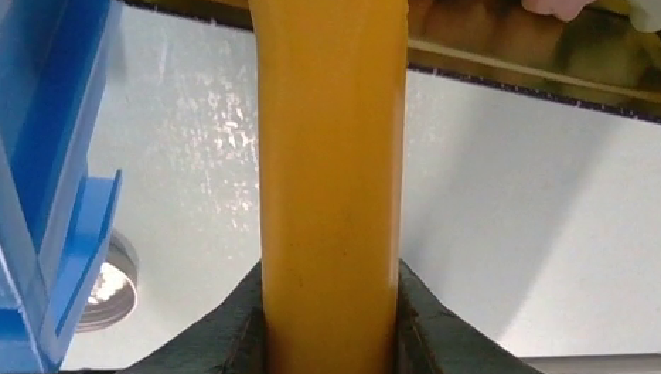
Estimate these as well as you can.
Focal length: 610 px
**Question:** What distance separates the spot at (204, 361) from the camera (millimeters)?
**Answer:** 84

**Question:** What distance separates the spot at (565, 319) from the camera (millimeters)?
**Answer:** 369

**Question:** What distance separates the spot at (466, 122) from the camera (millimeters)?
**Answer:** 235

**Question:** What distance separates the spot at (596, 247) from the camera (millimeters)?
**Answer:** 308

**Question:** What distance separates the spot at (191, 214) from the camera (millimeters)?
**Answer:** 271

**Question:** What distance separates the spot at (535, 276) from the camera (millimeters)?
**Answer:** 327

